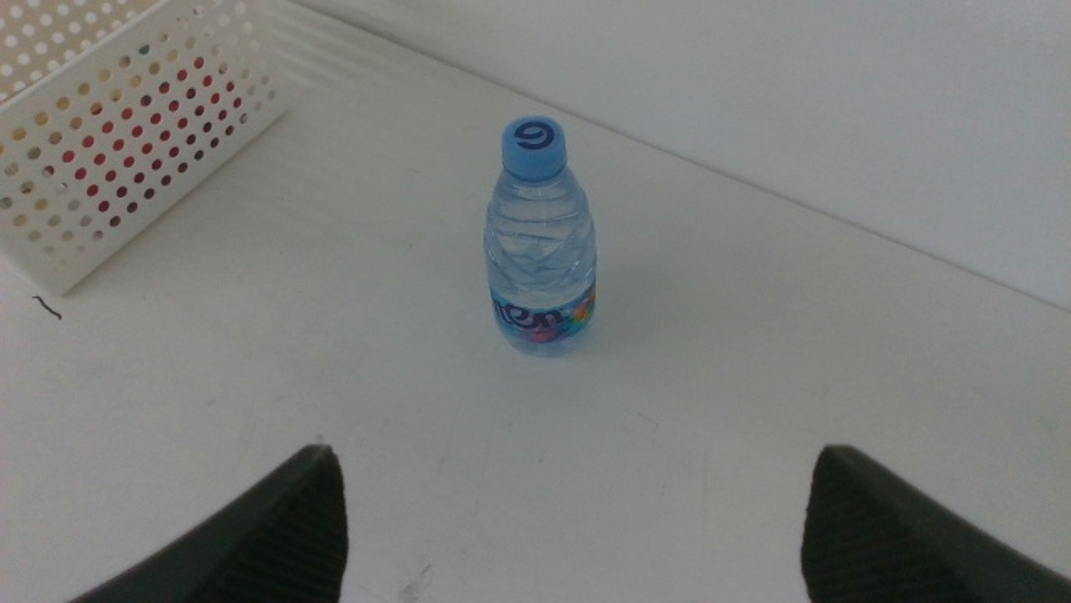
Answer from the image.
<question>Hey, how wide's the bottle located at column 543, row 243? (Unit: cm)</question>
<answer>6.0 cm</answer>
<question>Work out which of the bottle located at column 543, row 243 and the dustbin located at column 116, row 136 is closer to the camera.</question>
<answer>the bottle</answer>
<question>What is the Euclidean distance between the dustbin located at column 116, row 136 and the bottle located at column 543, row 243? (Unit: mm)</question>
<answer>297 mm</answer>
